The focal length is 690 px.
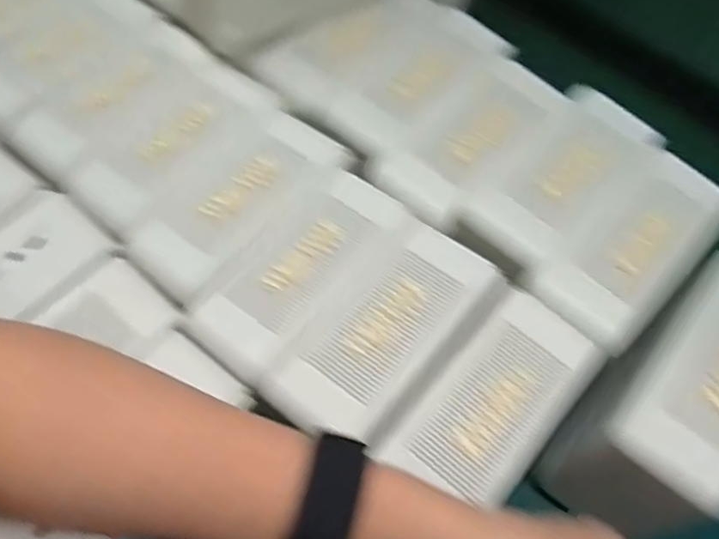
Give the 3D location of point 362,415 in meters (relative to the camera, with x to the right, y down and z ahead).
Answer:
(0.000, 0.069, 0.327)

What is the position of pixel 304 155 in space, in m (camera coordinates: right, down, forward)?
(-0.033, -0.066, 0.402)

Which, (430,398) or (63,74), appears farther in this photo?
(63,74)

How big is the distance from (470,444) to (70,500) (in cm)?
17.7

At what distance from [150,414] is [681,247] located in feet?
0.97

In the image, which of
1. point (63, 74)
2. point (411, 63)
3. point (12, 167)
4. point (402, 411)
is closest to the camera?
point (402, 411)

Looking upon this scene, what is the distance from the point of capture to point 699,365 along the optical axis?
1.207 ft

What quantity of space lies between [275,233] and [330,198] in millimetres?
37

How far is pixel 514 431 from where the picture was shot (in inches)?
13.12

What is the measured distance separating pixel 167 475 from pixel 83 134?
0.22 metres

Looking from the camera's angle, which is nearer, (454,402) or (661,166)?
(454,402)

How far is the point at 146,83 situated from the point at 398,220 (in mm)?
175

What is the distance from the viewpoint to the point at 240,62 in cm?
43.6

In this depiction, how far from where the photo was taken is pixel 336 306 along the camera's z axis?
0.35m

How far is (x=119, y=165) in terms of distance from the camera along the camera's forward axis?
38.4cm

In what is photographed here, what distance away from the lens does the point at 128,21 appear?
43.3cm

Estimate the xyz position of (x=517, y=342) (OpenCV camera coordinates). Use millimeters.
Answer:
(76, 37, 358)

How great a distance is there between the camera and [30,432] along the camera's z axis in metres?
0.25

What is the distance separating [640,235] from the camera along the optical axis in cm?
40.1

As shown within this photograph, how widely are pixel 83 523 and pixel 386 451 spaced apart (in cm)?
13.6

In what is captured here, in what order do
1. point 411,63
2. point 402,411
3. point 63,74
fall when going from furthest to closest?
point 411,63 → point 63,74 → point 402,411

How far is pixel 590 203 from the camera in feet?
1.33

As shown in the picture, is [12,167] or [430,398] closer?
[430,398]
